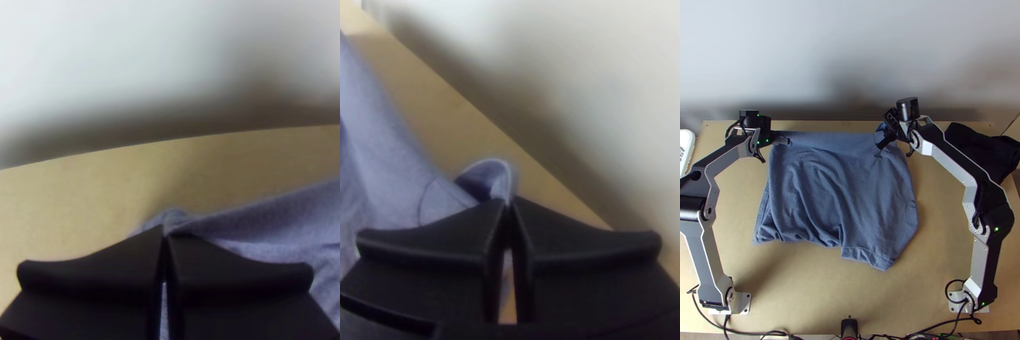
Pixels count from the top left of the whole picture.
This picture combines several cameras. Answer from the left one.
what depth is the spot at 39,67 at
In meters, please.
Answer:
~0.274 m.
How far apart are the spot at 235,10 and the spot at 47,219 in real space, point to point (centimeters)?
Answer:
~37.3 cm.
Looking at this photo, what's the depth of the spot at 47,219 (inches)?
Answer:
~5.9 in.
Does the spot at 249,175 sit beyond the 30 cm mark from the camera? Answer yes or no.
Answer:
No.
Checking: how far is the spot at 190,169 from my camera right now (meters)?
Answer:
~0.185 m.
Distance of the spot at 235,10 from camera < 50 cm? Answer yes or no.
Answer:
Yes.
